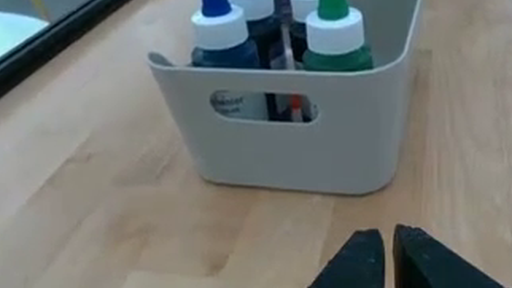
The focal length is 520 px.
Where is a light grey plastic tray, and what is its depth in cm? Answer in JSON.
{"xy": [333, 153], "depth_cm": 26.9}
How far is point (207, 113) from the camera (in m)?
0.266
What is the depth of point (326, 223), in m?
0.275
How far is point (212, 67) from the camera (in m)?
0.259
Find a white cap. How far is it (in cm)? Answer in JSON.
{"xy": [336, 38], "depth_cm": 23.6}
